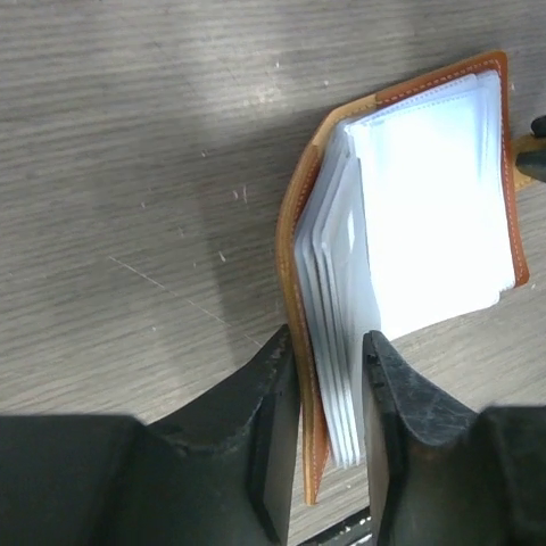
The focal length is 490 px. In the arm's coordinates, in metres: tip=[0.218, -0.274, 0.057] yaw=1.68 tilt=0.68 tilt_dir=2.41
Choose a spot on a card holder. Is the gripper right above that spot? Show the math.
Card holder: at (424, 216)
Going straight down, the gripper lands at: (329, 334)
Gap right in the image ≈ 0.061 m
Gap up in the image ≈ 0.018 m
Image right, in the arm's axes = (cos(yaw), sin(yaw)) = (cos(1.68), sin(1.68)) = (-0.109, 0.994)
Image up, in the arm's axes = (-sin(yaw), cos(yaw)) = (-0.994, -0.109)
Move = gap right * image right + gap up * image up = 0.061 * (-0.109, 0.994) + 0.018 * (-0.994, -0.109) = (-0.025, 0.059) m
Target = tip + move = (0.218, -0.274) + (-0.025, 0.059) = (0.193, -0.215) m
Distance to move = sqrt((-0.025)^2 + 0.059^2) = 0.064 m
Lined up (within 0.02 m)? 0.064 >= 0.02, so no
